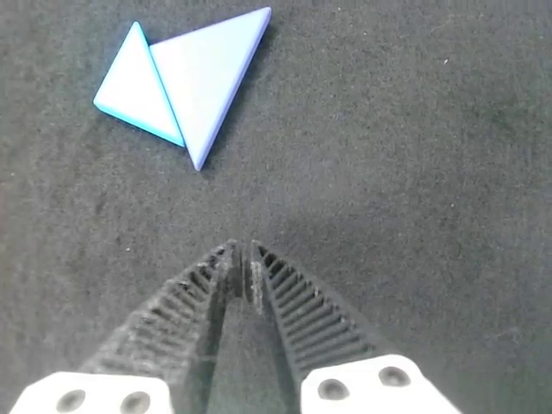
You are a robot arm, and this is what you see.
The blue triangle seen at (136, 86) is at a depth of 0.142 meters.
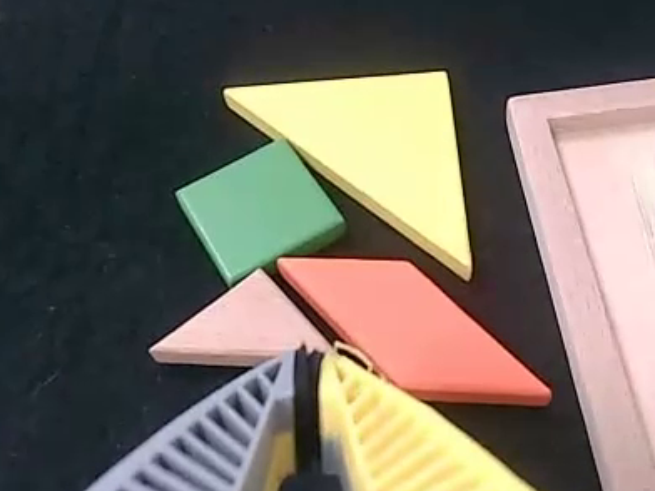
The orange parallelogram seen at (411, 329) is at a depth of 0.181 meters.
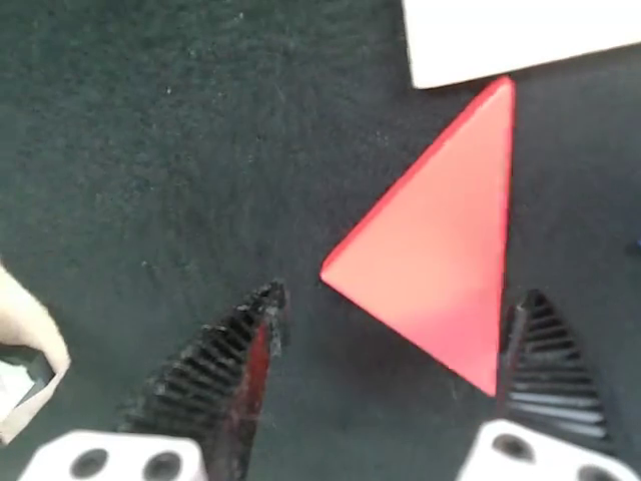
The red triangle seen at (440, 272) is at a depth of 0.132 meters.
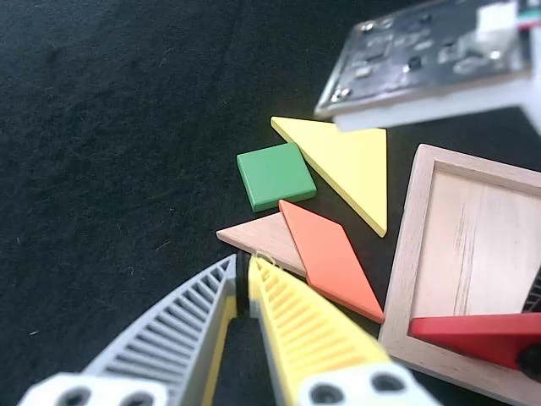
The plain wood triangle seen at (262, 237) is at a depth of 0.185 meters.
